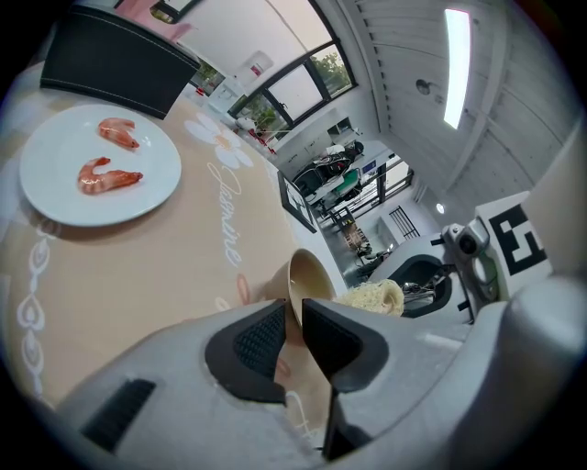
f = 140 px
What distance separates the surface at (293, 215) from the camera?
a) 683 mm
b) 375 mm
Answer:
b)
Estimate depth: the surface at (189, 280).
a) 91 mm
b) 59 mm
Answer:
a)
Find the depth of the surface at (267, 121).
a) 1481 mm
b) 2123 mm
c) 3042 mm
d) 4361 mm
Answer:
b)
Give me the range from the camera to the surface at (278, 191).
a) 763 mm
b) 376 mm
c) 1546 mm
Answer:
b)
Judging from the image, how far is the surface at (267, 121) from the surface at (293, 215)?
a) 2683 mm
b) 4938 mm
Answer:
a)
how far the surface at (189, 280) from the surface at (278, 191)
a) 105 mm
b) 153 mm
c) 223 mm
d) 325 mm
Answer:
d)
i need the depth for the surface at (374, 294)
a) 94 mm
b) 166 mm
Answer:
a)
